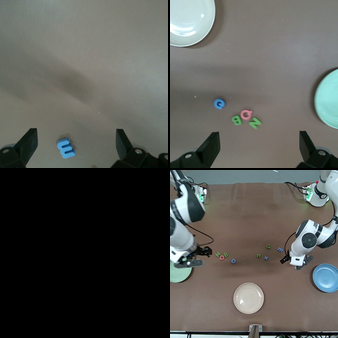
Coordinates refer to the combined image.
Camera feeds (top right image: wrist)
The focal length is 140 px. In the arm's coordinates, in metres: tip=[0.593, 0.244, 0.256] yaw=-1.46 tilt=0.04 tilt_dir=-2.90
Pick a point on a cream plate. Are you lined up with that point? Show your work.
Cream plate: pixel (183, 21)
Going straight down, the gripper lands at: (263, 90)
Offset right in the image ≈ -0.220 m
Offset up in the image ≈ 0.205 m
Image right, in the arm's axes = (cos(yaw), sin(yaw)) = (cos(-1.46), sin(-1.46)) = (0.111, -0.994)
Image up, in the arm's axes = (-sin(yaw), cos(yaw)) = (0.994, 0.111)
Move = offset right * image right + offset up * image up = -0.220 * (0.111, -0.994) + 0.205 * (0.994, 0.111) = (0.179, 0.241) m
Target = tip + move = (0.593, 0.244) + (0.179, 0.241) = (0.772, 0.485) m
Length of the move = sqrt(0.179^2 + 0.241^2) = 0.300 m
Lined up (within 0.02 m)? 0.300 >= 0.02, so no
